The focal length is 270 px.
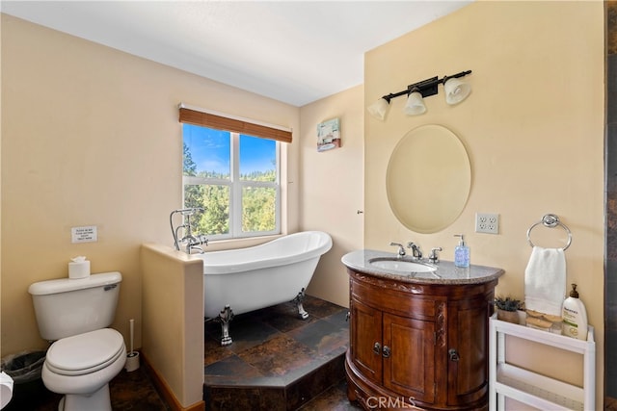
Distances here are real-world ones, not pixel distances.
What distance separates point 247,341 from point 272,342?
209mm

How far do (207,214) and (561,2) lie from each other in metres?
2.95

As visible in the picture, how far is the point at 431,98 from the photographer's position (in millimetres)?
1899

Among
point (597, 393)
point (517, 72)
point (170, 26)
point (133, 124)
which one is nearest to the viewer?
point (597, 393)

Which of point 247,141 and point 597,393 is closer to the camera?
point 597,393

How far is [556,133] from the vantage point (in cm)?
141

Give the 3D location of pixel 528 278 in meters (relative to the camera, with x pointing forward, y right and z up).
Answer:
(1.38, 1.12, -0.37)

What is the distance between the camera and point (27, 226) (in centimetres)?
185

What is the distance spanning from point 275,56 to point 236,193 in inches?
57.0

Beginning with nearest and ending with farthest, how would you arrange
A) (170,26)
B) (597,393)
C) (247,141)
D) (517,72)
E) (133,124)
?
(597,393)
(517,72)
(170,26)
(133,124)
(247,141)

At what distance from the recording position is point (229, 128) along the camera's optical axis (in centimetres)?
281

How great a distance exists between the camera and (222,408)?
1.62 m

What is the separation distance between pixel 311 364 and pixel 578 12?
248 centimetres

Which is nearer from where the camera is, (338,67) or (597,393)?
(597,393)

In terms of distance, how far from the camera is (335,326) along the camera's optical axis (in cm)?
245

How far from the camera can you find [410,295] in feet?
4.73

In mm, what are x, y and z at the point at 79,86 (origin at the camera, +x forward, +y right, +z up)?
(2025, -1705, 890)

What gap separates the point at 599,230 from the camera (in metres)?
1.28

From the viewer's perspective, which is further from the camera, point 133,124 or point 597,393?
point 133,124

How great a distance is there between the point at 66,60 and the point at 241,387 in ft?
8.44

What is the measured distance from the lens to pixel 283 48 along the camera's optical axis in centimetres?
218

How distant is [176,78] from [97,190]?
3.91ft

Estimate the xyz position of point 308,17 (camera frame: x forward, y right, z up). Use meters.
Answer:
(1.82, 0.00, 1.26)
